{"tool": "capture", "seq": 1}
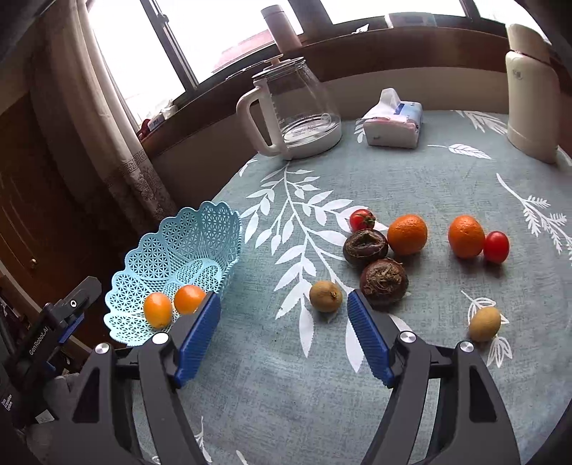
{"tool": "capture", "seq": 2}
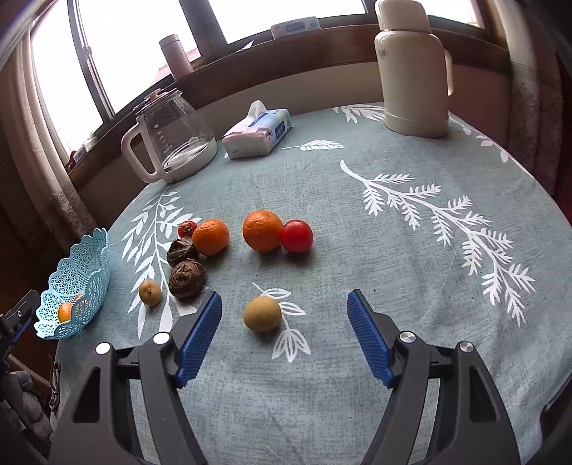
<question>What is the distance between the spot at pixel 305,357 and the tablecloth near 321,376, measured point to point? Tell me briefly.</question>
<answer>It comes to 18 millimeters.</answer>
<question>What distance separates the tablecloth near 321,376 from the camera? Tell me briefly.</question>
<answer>The camera is 119 millimeters from the tablecloth near 321,376.</answer>
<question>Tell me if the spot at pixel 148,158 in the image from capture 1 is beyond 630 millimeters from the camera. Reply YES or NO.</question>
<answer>YES.</answer>
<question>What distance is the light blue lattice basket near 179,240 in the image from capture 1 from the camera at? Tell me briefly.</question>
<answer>Estimated at 310 millimeters.</answer>
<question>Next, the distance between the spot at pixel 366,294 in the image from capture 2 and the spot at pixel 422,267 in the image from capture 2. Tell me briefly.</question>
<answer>50 millimeters</answer>
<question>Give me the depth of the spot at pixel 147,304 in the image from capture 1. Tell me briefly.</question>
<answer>208 millimeters or so.</answer>
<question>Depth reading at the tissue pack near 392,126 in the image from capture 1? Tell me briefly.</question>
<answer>Roughly 291 millimeters.</answer>
